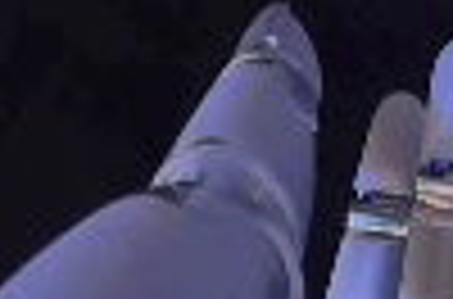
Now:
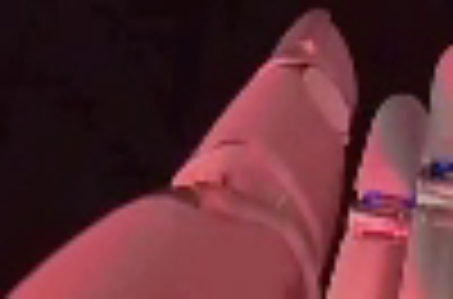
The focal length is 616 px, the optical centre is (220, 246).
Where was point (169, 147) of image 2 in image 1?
hidden
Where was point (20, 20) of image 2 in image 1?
out of view
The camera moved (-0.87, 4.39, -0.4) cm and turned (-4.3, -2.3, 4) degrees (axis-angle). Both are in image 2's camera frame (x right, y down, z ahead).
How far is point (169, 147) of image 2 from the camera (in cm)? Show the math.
Same point in image 1: hidden, so can't triangulate
Depth ≈ 65.0 cm
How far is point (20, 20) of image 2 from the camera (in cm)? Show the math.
Same point in image 1: out of view, so can't triangulate
Depth ≈ 69.9 cm
